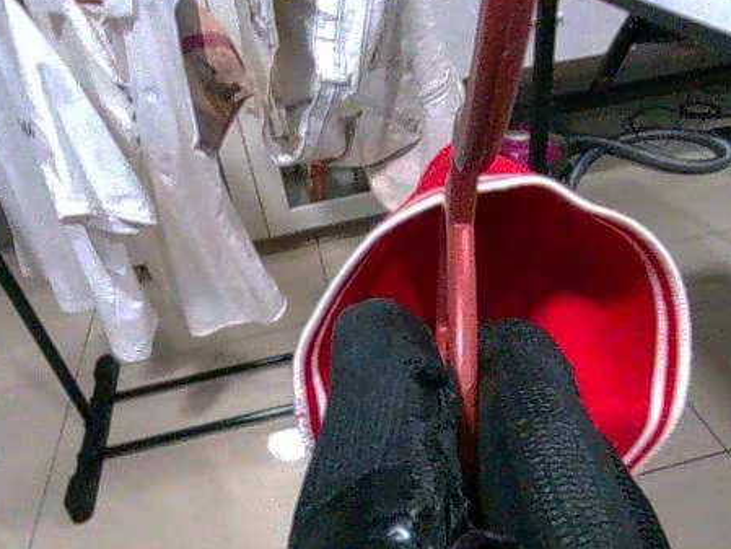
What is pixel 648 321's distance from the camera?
4.66 inches

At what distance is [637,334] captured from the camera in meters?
0.12

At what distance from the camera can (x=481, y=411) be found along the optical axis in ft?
0.24

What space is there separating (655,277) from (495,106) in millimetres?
64

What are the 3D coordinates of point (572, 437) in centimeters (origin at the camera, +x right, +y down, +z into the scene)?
(2.1, 1.6, 6.4)

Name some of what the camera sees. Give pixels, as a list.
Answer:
- red hanger (492, 111)

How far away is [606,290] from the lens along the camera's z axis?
12.1 cm

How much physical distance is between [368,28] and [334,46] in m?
0.05

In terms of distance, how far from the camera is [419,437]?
6.4cm

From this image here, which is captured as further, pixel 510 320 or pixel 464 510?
pixel 510 320

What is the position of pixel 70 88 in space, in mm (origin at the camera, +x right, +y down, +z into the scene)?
(-342, -216, 779)

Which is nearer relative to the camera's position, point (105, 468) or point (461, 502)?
point (461, 502)

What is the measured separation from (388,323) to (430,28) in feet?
2.54

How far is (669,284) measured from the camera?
0.383 ft

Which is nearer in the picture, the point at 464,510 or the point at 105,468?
the point at 464,510

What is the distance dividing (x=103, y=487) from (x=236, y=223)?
0.52 metres

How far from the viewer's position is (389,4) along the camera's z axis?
2.574 feet

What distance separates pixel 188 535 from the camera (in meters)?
1.00
